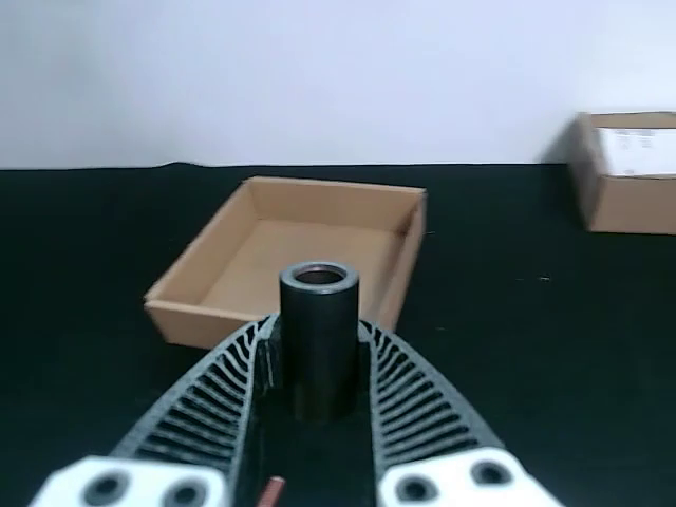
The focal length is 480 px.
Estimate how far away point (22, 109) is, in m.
0.530
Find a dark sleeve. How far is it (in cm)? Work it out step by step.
Position in the image: (318, 306)
Edges: (318, 263), (320, 421)
Size in the image = √((320 − 318)² + (421 − 263)²) = 158 px
True size ≈ 4.0 cm
Depth = focal length × true size / size in the image = 480 × 4.0 / 158 = 12.2 cm
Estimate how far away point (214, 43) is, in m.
0.447
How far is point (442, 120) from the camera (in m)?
0.457
